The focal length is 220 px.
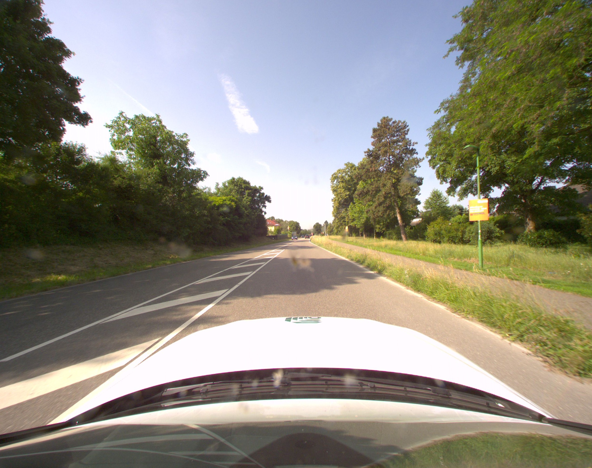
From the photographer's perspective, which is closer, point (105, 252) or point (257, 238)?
point (105, 252)

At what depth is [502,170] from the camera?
1672cm

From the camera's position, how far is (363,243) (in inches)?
1180

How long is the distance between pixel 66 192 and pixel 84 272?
542cm

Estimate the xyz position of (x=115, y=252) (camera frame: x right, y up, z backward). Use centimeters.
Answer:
(-1170, -124, -1406)

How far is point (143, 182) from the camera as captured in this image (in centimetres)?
1697

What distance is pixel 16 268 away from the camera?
29.9ft

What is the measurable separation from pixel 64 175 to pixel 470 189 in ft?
99.7

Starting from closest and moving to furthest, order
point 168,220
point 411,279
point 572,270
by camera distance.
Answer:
point 411,279 → point 572,270 → point 168,220

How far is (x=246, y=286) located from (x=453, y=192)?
2567cm

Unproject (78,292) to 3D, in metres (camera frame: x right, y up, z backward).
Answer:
(-6.79, -1.81, -6.80)

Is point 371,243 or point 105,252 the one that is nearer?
point 105,252

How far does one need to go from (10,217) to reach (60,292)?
7895 mm

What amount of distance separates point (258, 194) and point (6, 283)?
136 ft

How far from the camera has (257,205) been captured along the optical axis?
47313 millimetres

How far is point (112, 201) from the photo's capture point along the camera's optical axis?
641 inches

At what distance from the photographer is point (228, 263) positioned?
12.4 meters

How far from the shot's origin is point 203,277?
8488 mm

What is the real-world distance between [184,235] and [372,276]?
18.2 m

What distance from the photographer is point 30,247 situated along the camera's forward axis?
10.8m

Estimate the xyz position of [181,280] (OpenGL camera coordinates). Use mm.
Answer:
(-4265, -1692, -7969)

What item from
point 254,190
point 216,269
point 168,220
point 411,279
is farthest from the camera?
point 254,190
